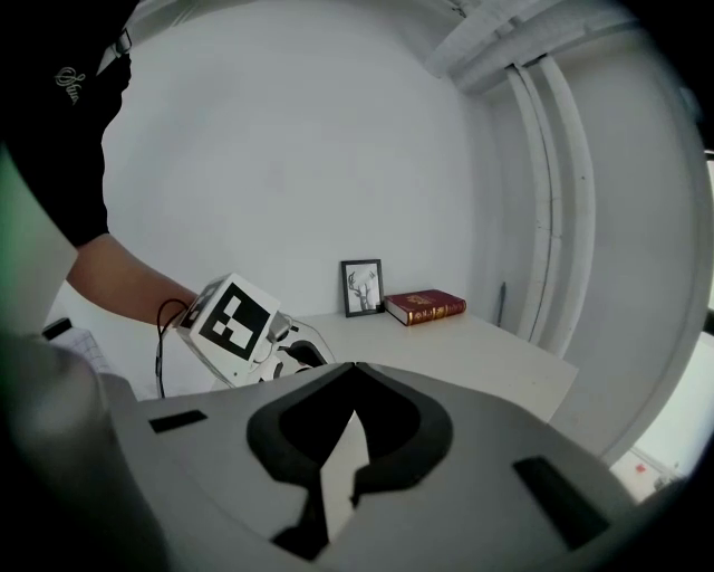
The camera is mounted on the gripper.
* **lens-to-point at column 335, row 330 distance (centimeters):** 50.9
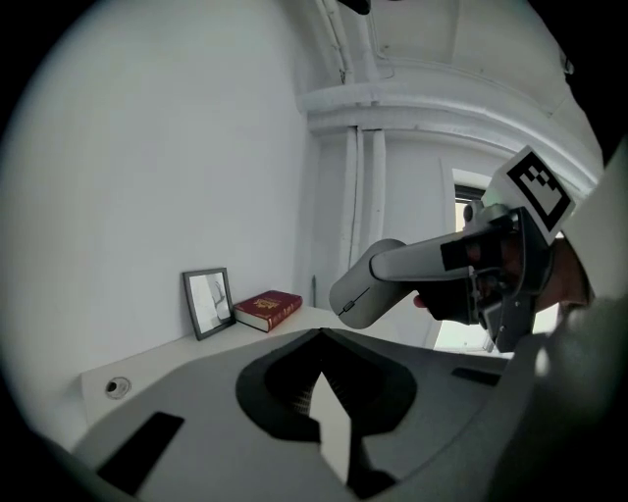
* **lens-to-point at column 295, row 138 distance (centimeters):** 80.3
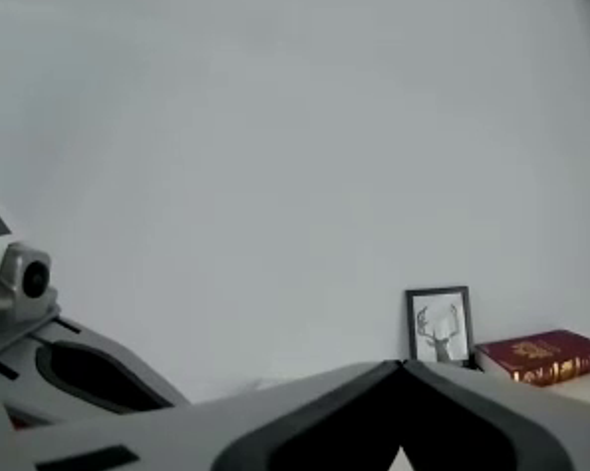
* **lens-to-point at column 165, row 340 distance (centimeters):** 74.2
